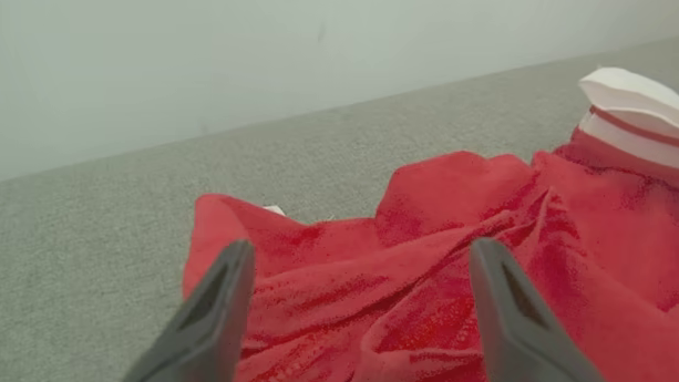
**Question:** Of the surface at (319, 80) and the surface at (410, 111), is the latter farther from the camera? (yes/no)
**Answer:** No

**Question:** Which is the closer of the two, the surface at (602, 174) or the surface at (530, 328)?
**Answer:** surface at (530, 328)

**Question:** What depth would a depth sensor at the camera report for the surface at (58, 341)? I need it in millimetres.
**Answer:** 187

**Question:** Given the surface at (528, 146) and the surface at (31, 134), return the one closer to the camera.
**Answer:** surface at (528, 146)

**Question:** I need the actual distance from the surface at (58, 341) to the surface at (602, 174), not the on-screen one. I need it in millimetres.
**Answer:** 243

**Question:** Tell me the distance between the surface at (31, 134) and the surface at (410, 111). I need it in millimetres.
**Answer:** 314

